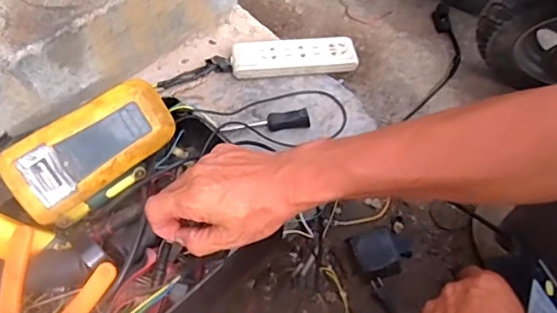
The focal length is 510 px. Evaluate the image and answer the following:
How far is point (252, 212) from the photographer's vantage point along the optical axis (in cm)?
43.2

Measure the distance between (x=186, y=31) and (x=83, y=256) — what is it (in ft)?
1.30

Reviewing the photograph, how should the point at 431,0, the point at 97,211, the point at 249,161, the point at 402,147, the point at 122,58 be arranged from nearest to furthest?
the point at 402,147
the point at 249,161
the point at 97,211
the point at 122,58
the point at 431,0

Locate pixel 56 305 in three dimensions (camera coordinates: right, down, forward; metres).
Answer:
(-0.222, 0.148, 0.514)

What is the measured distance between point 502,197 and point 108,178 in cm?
37.7

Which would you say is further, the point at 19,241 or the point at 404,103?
the point at 404,103

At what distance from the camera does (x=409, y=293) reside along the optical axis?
84.7 centimetres

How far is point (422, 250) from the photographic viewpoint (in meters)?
0.88

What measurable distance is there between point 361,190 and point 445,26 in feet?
2.82

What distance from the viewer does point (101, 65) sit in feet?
2.22

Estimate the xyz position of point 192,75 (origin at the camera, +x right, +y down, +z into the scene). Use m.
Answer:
(-0.124, -0.117, 0.722)

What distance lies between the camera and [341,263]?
0.86 metres

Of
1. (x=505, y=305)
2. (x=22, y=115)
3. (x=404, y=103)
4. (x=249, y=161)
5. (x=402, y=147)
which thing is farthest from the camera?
(x=404, y=103)

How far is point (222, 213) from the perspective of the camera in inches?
16.89

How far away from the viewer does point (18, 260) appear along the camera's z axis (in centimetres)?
49.0

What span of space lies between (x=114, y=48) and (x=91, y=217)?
0.24 m

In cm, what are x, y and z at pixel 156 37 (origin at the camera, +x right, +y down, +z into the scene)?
(-17.6, -17.1, 71.8)

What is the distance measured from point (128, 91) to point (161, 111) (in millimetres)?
42

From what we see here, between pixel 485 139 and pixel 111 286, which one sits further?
pixel 111 286

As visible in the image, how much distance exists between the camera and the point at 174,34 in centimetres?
74.3

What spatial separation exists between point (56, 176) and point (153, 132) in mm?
107

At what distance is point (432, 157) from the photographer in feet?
1.28

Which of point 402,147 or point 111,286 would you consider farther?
point 111,286
